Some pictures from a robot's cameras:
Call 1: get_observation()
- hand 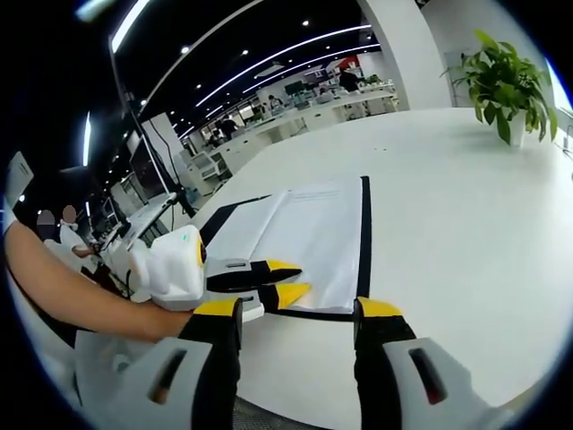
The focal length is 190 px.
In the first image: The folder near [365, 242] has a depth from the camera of 0.8 feet.
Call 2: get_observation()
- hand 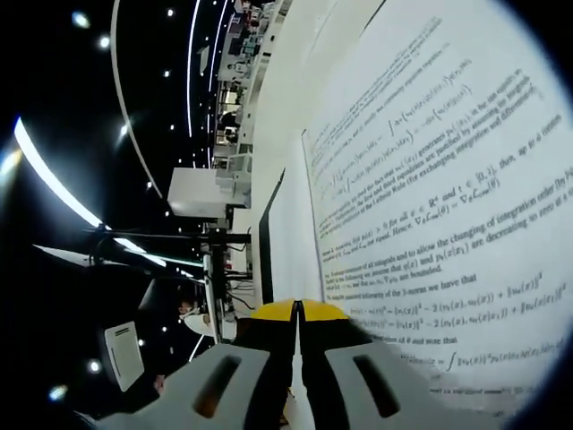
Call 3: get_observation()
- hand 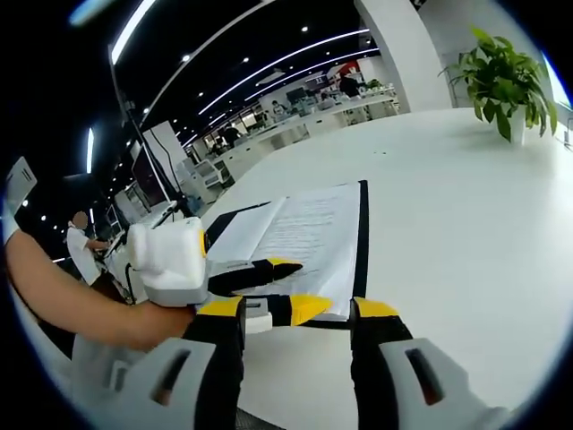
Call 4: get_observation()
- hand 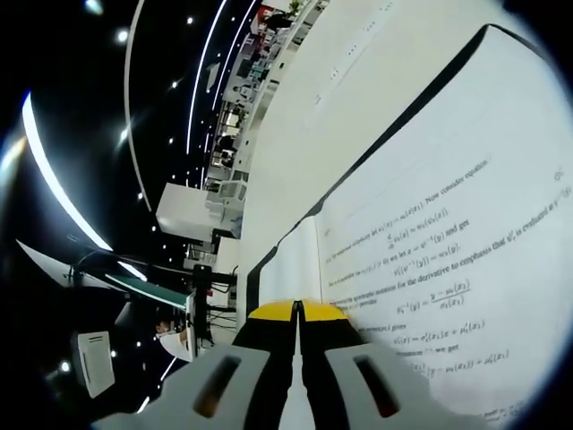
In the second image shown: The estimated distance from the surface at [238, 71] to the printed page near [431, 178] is 19.4 feet.
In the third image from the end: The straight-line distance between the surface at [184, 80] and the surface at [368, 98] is 18.6 feet.
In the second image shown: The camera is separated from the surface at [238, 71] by 13.0 feet.
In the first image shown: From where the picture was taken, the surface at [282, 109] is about 16.6 feet away.
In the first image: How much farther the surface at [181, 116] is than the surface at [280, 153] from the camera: 11.7 feet.
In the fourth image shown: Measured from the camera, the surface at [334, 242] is 0.4 feet away.
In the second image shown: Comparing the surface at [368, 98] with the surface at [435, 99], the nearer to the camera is the surface at [435, 99].
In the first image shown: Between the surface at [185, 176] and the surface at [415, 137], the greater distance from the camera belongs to the surface at [185, 176].
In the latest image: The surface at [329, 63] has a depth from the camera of 0.7 feet.
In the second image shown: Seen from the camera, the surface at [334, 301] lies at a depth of 0.3 feet.
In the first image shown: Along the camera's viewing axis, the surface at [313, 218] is 1.1 feet out.
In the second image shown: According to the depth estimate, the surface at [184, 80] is 11.0 feet from the camera.
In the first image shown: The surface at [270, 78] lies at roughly 16.1 feet from the camera.
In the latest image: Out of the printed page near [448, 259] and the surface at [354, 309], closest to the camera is the printed page near [448, 259].
